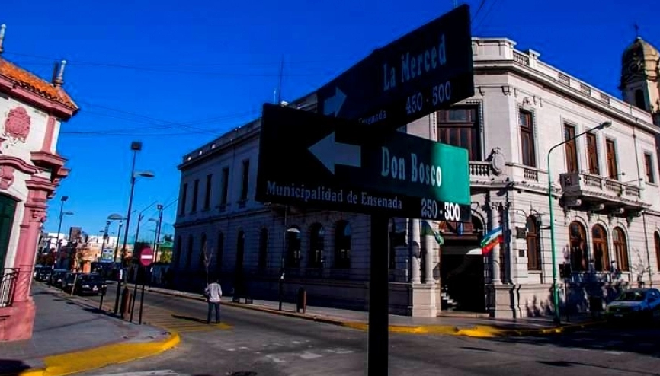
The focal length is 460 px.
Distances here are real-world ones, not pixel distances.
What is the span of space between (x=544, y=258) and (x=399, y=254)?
776 centimetres

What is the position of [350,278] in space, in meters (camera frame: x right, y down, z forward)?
(1.17, 5.27, 26.76)

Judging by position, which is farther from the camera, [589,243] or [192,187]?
[192,187]

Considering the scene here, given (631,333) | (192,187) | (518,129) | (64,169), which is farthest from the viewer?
(192,187)

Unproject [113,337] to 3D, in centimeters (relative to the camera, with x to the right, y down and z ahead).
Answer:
(-615, 425, 1303)

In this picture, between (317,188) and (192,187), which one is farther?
(192,187)

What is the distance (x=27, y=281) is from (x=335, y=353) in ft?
28.1

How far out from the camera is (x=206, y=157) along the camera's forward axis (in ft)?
151

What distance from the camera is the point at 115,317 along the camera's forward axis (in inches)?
729

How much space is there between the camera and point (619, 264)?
98.0 feet

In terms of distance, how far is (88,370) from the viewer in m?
9.39

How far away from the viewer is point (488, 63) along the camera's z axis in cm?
2486

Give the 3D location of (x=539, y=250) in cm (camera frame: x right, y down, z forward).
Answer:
(1111, 332, 2462)

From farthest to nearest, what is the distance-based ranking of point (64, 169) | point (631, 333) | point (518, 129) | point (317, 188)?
point (518, 129), point (631, 333), point (64, 169), point (317, 188)

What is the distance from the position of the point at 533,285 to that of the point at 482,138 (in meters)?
7.96

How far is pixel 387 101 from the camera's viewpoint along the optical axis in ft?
10.7

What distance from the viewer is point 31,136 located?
1257cm

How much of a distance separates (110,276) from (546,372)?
205ft

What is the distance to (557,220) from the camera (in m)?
25.7

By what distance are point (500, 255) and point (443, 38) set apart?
22275 millimetres

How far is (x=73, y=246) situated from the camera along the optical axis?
50.1 metres

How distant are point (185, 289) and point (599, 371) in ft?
126

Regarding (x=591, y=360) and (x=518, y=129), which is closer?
(x=591, y=360)
